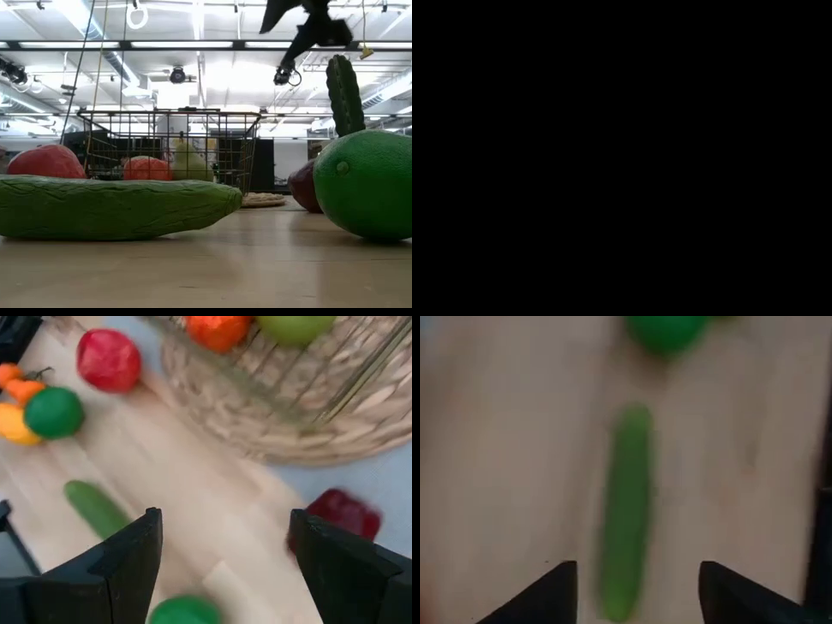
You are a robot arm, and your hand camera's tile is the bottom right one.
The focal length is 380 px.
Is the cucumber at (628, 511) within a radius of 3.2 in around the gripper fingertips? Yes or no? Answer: no
